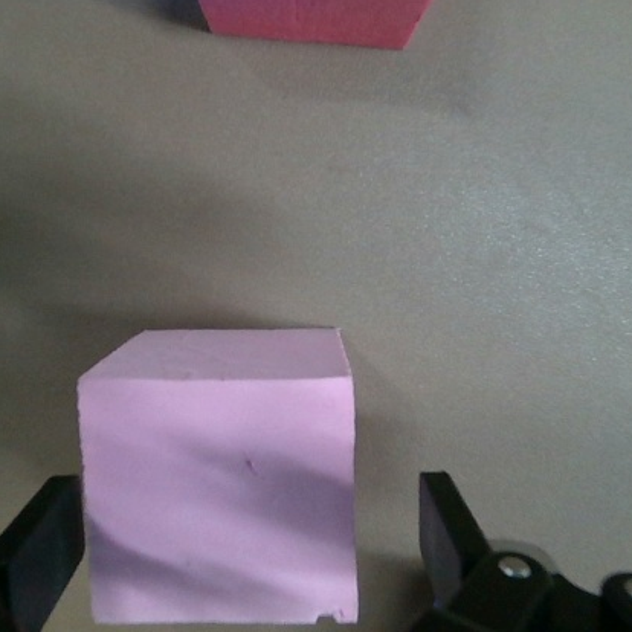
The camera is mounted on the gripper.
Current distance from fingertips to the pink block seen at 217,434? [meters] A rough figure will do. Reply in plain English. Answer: From the fingertips, the distance to the pink block seen at 217,434 comes to 0.04 m.
